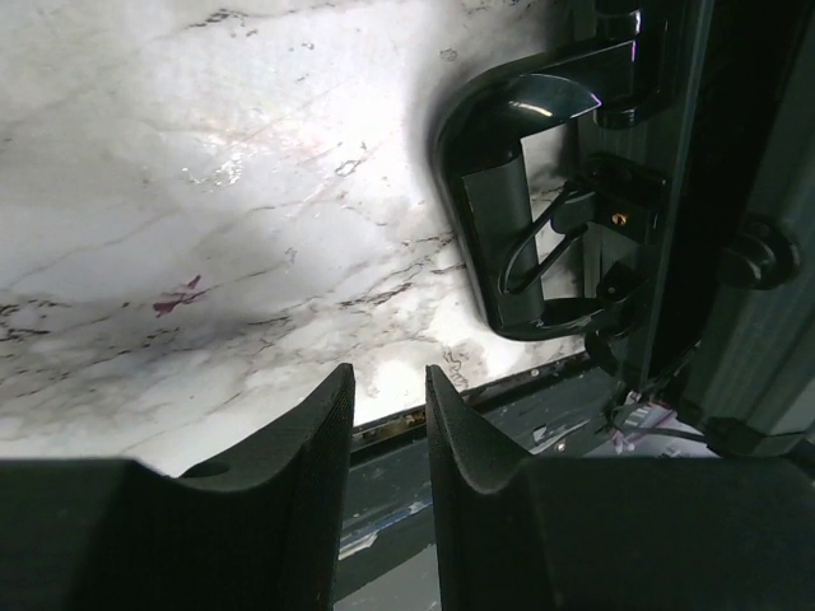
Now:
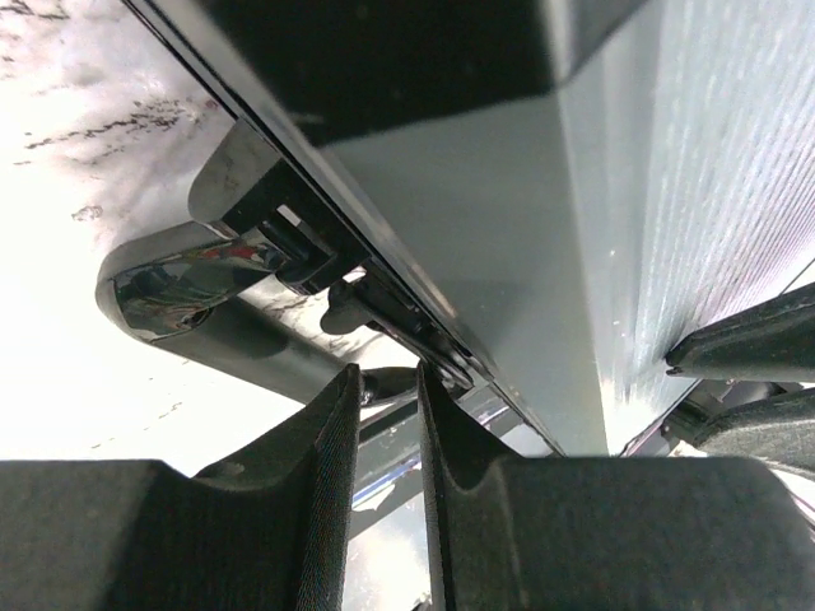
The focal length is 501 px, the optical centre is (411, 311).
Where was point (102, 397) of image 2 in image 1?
[375, 248]
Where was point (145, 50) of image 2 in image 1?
out of view
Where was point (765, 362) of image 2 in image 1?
out of view
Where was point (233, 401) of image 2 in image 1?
[437, 304]
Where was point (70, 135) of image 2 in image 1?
out of view
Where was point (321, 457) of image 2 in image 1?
on the gripper
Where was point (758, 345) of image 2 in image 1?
out of view
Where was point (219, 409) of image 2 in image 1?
[426, 308]
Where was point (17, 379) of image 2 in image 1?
[344, 197]
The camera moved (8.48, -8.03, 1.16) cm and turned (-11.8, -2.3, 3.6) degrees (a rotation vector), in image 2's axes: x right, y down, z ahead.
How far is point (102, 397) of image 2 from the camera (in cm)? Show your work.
Same point in image 1: (375, 248)
Lens distortion: small
Without the rotation = (375, 248) rotated by (11.8, 2.3, -3.6) degrees = (387, 141)
Shift in x = 387 - 102 = 285 px
Pixels from centre = 387 - 411 = -24 px
Depth = (focal length * move right - pixels from centre * move ahead) / shift = (501 * 8.48 - (-24) * 1.16) / 285 = (4248.48 - (-27.84)) / 285 = 4276.32 / 285 = 15.0 cm
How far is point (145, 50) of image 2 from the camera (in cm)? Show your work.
Same point in image 1: out of view, so can't triangulate
Depth: about 10.1 cm
